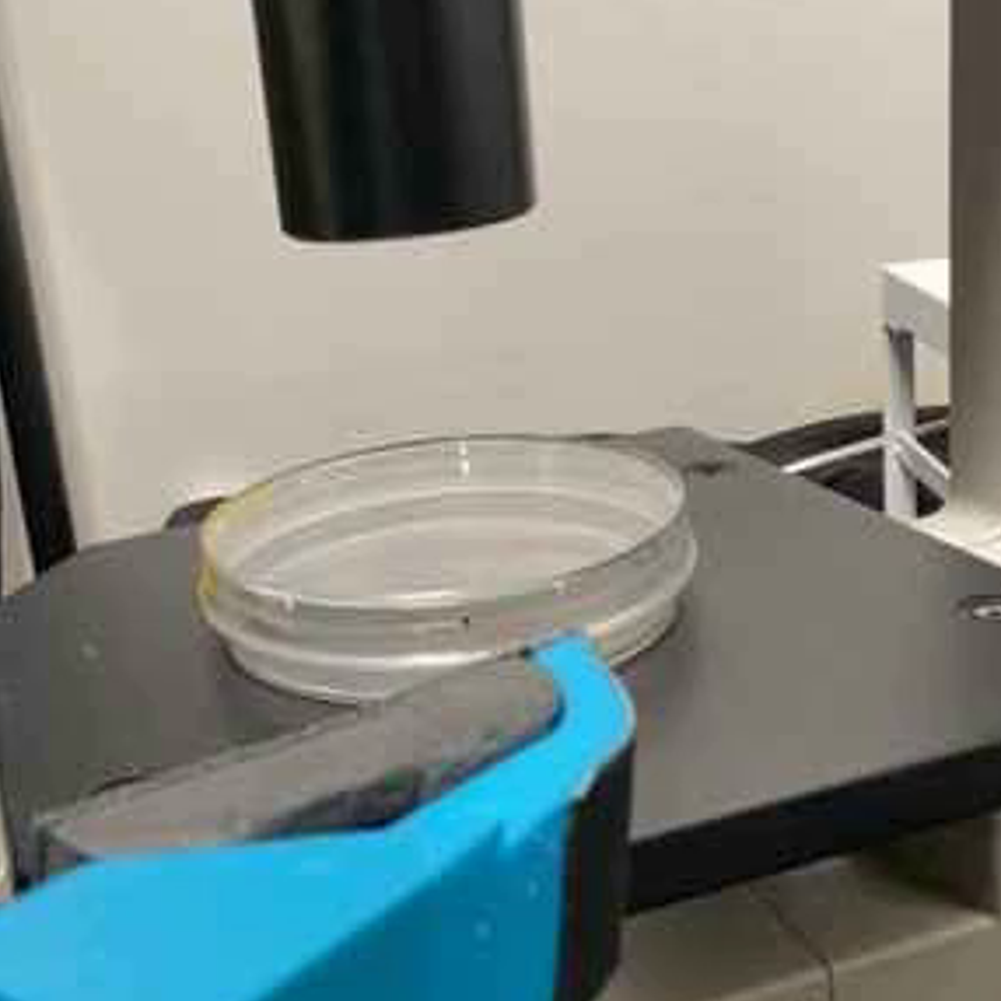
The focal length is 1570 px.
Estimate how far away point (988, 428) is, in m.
0.333
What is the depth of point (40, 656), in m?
0.309
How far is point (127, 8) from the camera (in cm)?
93.8
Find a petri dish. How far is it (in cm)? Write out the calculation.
Location: (365, 572)
Opposite edges: (200, 602), (687, 524)
Span in pixels = √((687 - 200)² + (602 - 524)²) = 493 px
Actual span ≈ 8.7 cm
Distance from the camera = focal length · actual span / span in pixels = 1570 · 8.7 / 493 = 27.7 cm
